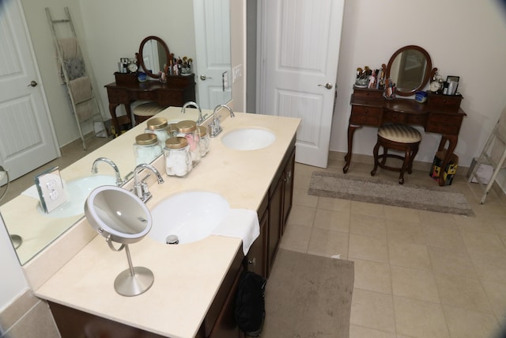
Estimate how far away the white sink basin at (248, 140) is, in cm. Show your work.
Edges: (221, 140), (275, 137)
Physical size ≈ 38.2 cm
Apparent size = √((275 − 221)² + (140 − 137)²) = 54 px
Focal length ≈ 340 px
Depth = focal length × physical size ÷ apparent size = 340 × 38.2 ÷ 54 = 240.5 cm
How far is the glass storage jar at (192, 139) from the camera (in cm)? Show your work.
Edges: (187, 120), (192, 166)
Physical size ≈ 24.5 cm
Apparent size = √((192 − 187)² + (166 − 120)²) = 46 px
Depth = focal length × physical size ÷ apparent size = 340 × 24.5 ÷ 46 = 181.1 cm
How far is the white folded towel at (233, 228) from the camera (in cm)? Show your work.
Edges: (212, 234), (257, 214)
Physical size ≈ 19.5 cm
Apparent size = √((257 − 212)² + (234 − 214)²) = 49 px
Depth = focal length × physical size ÷ apparent size = 340 × 19.5 ÷ 49 = 135.3 cm
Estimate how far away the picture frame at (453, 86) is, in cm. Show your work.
Edges: (453, 75), (453, 95)
Physical size ≈ 17.7 cm
Apparent size = 95 − 75 = 20 px
Depth = focal length × physical size ÷ apparent size = 340 × 17.7 ÷ 20 = 300.9 cm
